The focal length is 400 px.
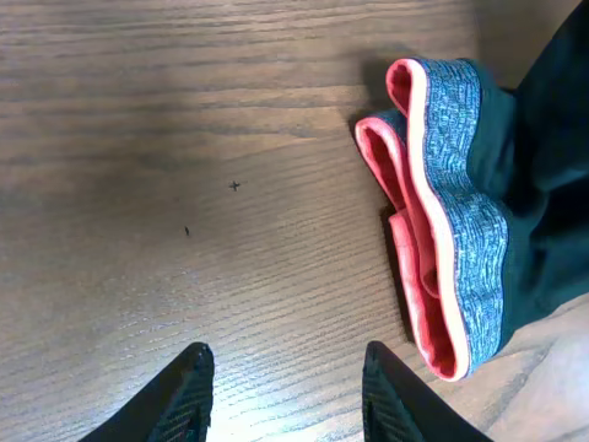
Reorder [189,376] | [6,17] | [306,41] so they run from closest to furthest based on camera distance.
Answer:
[189,376]
[6,17]
[306,41]

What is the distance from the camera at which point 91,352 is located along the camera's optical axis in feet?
0.64

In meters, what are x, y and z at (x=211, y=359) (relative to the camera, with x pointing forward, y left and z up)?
(0.098, 0.021, -0.034)

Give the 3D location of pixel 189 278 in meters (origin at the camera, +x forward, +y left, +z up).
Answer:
(0.218, 0.058, -0.031)

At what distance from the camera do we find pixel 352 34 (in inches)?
11.07

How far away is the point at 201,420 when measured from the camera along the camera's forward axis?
0.09 metres

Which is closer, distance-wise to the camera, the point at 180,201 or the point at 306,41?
the point at 180,201

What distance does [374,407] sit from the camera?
8.3 centimetres

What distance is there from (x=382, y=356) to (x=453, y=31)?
0.31m

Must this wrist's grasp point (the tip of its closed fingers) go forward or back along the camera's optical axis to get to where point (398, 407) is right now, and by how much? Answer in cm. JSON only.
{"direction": "back", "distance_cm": 2.8}

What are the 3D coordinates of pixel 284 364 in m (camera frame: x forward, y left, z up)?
(0.226, 0.006, -0.081)

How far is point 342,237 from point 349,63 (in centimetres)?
12.2

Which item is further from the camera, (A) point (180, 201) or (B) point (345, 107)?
(B) point (345, 107)

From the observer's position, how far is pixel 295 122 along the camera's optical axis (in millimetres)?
255

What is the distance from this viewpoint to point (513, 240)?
0.23 metres

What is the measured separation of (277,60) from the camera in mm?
259

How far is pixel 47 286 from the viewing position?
19.5cm

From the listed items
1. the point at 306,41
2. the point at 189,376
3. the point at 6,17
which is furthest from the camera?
the point at 306,41

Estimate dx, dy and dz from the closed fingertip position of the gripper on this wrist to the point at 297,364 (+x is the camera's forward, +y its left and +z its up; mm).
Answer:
(133, -6, -48)

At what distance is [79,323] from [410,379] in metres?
0.18

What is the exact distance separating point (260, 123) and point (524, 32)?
0.826 ft

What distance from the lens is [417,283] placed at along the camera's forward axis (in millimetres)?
237

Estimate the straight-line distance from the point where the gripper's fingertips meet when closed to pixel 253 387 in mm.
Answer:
137

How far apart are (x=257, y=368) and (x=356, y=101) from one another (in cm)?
18.3

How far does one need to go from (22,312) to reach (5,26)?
0.15 metres

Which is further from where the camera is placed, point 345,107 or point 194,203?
point 345,107

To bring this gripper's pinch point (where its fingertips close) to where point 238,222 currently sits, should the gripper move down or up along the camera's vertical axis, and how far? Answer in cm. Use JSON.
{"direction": "up", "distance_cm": 3.3}
